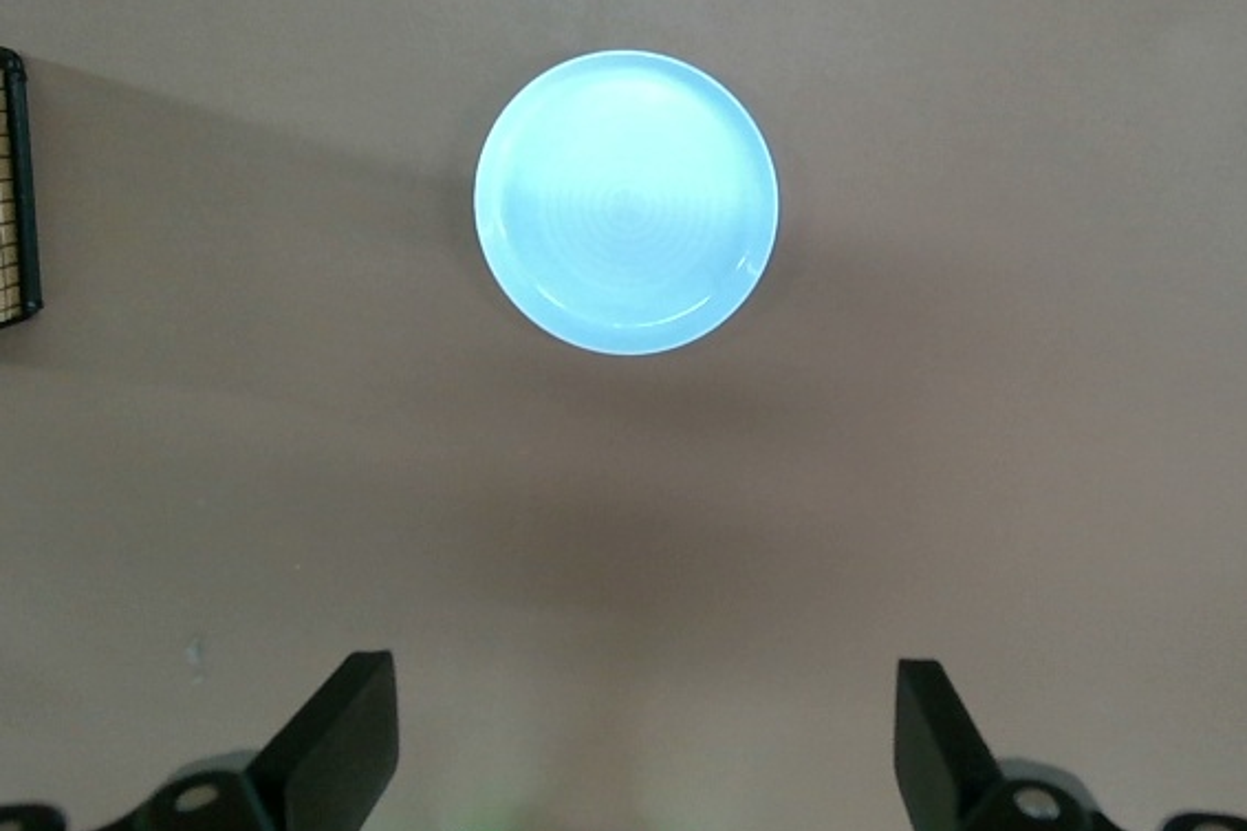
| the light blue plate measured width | 186 mm |
